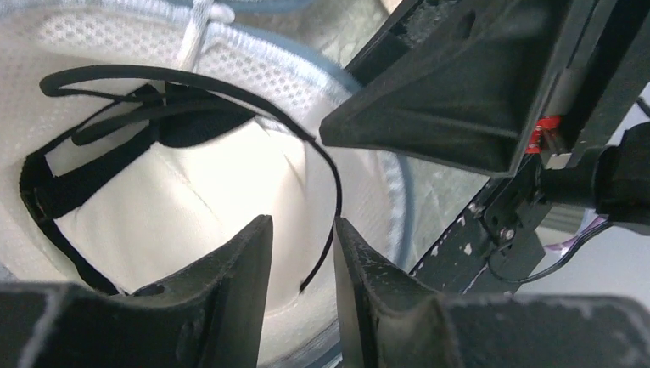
### What's the distance from my viewpoint to the point at column 187, row 187 in centimetres?
21.5 cm

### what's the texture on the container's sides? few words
Fine mesh with small holes

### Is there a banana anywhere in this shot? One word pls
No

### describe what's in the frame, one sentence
Black robot gripper parts are over a pale mesh container that holds a white item with black straps.

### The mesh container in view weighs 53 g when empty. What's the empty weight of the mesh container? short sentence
The mesh container weighs 53 g when empty.

### Work out how far the spot at pixel column 298, row 17 is from the camera's viewpoint. Report lengths in centimetres.
26.8 cm

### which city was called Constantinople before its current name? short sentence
Istanbul was formerly called Constantinople.

